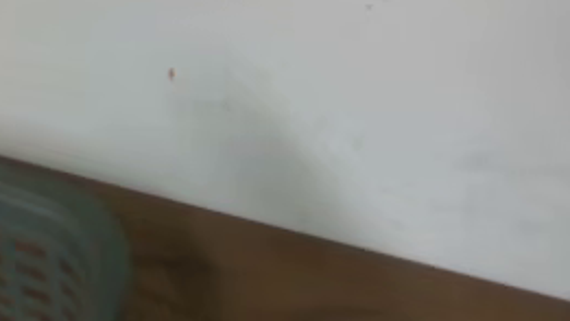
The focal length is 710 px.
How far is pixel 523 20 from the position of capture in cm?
54.4

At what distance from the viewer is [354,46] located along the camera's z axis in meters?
0.59

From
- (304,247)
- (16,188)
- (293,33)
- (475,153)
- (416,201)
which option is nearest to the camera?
(16,188)

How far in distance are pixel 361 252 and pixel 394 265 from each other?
0.03 metres

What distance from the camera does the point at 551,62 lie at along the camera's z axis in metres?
0.56

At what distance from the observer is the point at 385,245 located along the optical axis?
0.74 m

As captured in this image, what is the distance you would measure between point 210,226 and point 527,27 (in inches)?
14.35

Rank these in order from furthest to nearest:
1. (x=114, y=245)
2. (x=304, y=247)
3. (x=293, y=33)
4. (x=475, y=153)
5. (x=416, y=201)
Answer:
(x=304, y=247) → (x=416, y=201) → (x=475, y=153) → (x=293, y=33) → (x=114, y=245)

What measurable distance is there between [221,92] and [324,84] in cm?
9.6

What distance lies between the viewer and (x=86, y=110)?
709mm

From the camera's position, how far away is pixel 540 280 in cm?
72.5

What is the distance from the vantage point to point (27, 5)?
629 mm

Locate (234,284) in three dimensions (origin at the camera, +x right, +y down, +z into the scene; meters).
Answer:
(-0.052, 0.123, 0.701)

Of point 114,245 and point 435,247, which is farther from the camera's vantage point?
point 435,247

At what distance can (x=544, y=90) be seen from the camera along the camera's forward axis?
58.1 centimetres

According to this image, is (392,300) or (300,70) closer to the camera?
(300,70)

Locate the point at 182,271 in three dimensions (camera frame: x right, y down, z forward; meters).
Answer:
(-0.105, 0.112, 0.707)

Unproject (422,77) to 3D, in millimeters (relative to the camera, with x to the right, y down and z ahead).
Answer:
(107, -67, 596)

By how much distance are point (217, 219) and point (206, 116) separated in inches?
5.23

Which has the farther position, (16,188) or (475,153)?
(475,153)

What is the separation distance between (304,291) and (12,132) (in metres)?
0.36

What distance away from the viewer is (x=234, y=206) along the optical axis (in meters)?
0.76

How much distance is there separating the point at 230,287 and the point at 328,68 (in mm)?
239
